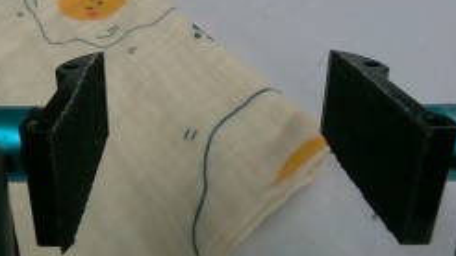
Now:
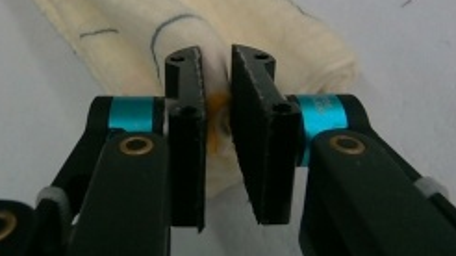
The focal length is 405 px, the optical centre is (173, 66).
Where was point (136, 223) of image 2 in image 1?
on the gripper
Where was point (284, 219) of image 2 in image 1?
on the gripper
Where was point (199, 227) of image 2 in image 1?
on the gripper
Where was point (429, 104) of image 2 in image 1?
hidden
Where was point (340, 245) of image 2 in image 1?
on the gripper
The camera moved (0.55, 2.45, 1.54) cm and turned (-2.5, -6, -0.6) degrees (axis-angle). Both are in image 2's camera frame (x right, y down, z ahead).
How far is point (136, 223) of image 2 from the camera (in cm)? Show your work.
Same point in image 1: it moves with the camera, so can't triangulate
Estimated depth ≈ 5.2 cm
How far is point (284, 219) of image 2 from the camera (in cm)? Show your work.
Same point in image 1: it moves with the camera, so can't triangulate
Estimated depth ≈ 7.9 cm
